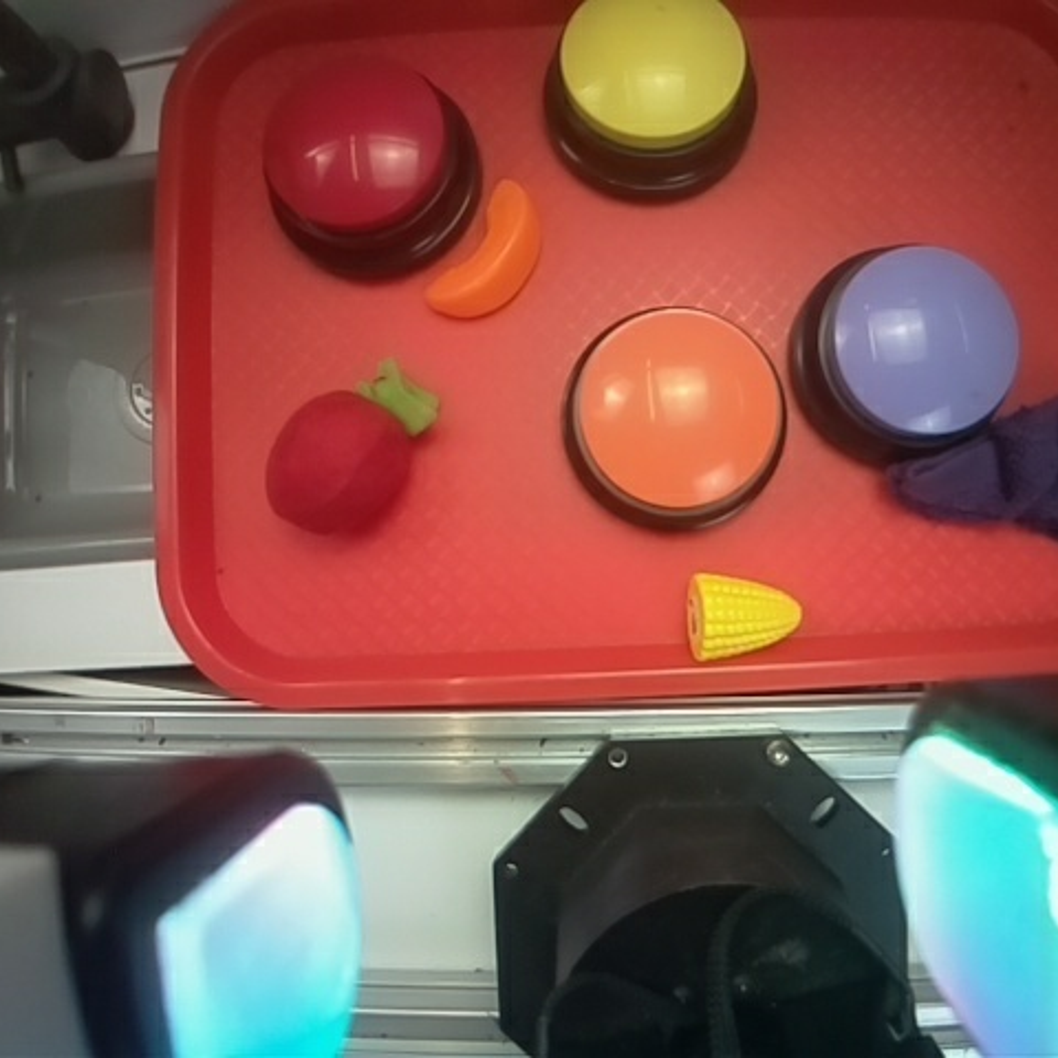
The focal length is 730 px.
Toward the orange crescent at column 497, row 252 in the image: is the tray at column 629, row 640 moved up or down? Up.
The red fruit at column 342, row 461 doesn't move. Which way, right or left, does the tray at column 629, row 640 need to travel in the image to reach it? Left.
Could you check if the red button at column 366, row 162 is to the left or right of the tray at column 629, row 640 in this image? Left.
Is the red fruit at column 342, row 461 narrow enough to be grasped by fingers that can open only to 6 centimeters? Yes.
